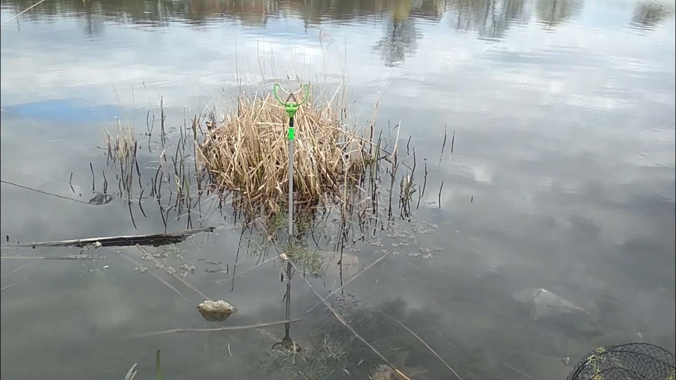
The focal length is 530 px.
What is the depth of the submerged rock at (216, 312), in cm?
348.0
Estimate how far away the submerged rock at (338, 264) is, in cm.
409.0
